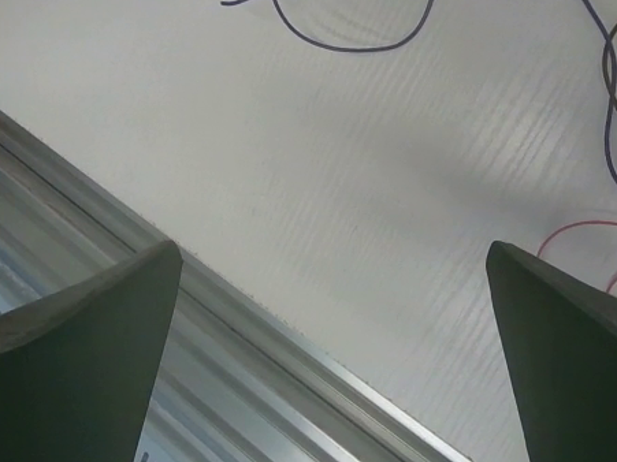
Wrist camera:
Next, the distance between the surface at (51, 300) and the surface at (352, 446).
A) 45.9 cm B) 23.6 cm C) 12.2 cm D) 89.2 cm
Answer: B
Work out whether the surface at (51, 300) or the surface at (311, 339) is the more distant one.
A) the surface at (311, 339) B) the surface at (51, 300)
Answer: A
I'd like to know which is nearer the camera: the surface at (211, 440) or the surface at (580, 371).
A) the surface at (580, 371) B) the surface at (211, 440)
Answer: A
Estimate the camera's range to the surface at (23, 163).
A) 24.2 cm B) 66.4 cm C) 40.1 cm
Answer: C
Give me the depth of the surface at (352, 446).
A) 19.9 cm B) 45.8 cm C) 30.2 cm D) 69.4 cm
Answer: C
